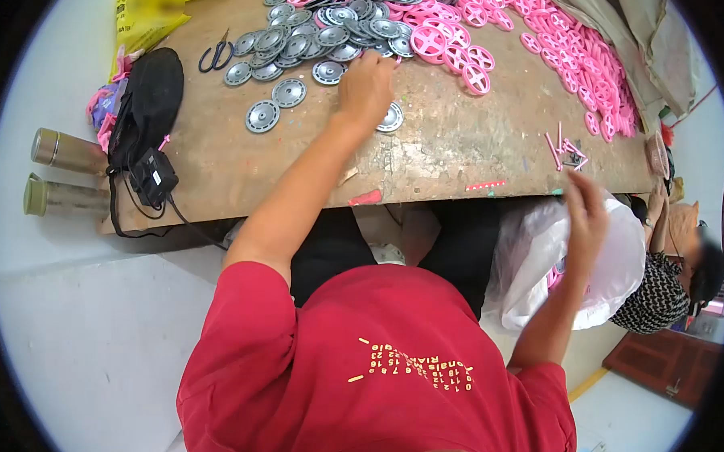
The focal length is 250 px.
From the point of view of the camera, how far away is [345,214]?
53.8 centimetres

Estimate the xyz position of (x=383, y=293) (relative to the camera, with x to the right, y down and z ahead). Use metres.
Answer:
(0.031, 0.098, 0.346)

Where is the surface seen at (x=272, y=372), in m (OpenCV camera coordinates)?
(-0.069, 0.112, 0.155)

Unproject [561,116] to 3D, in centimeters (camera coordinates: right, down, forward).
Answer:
(46.7, -25.6, 39.3)

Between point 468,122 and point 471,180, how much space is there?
105 millimetres

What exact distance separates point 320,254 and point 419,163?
270 millimetres

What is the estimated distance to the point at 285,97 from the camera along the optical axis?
0.348 m

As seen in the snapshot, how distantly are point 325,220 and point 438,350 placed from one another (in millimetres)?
356

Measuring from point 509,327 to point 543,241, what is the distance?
0.504 feet

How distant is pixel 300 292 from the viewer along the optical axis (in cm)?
46.7

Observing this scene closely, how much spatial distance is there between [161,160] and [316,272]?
14.76 inches

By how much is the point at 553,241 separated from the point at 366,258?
37.5 centimetres

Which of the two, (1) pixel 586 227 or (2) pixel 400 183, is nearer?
(1) pixel 586 227

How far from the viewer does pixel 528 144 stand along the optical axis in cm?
37.9

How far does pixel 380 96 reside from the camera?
27.6 cm

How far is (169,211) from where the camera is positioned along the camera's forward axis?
33.3 centimetres

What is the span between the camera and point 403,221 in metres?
1.087

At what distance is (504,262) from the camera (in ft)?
1.564

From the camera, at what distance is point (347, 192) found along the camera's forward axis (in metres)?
0.355
